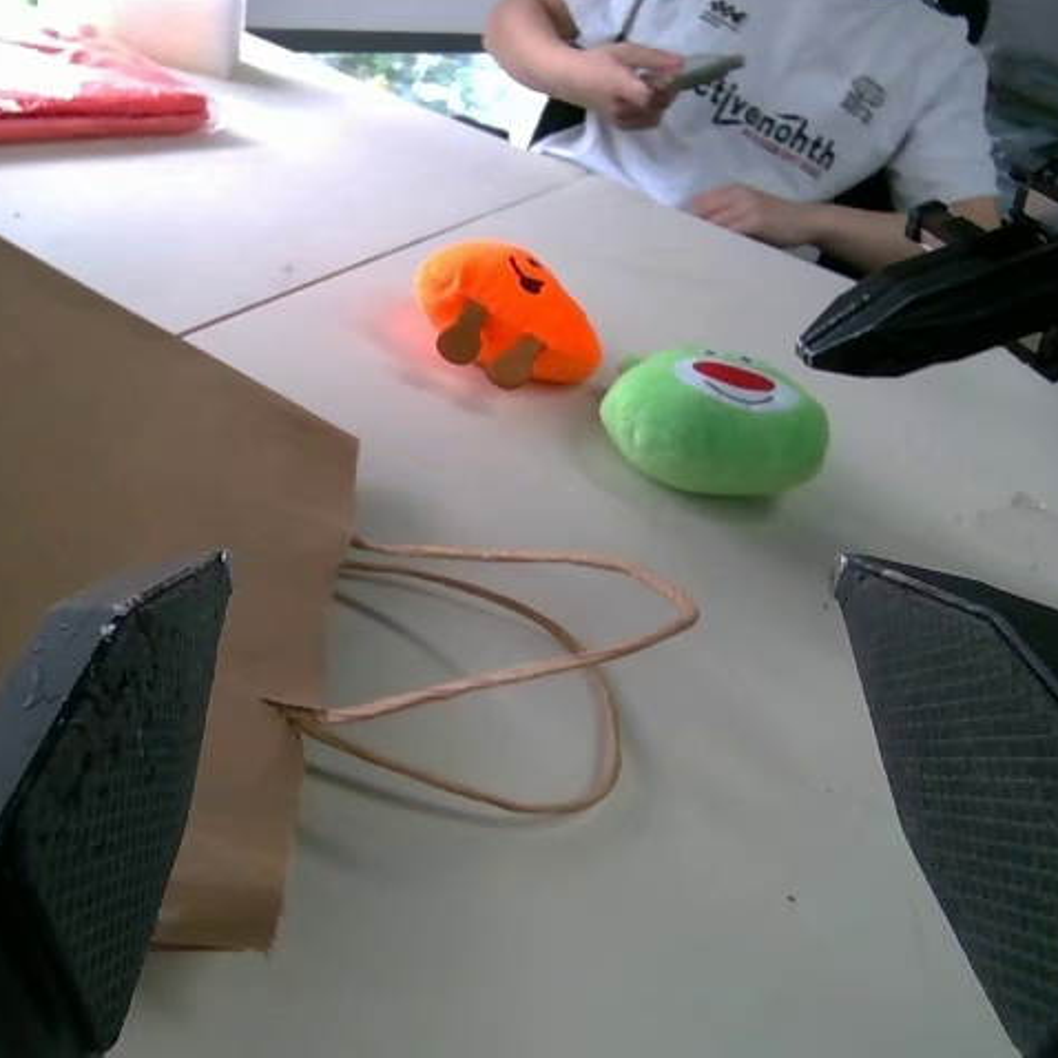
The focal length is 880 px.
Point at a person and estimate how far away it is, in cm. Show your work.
Position in the image: (775, 107)
Edge pixels: (545, 132), (988, 132)
Apparent span = 988 - 545 = 443 px
Physical span ≈ 46.5 cm
Depth = focal length × physical span / apparent span = 880 × 46.5 / 443 = 92.4 cm
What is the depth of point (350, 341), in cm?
39.6
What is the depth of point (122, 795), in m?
0.07
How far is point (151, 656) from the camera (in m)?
0.08
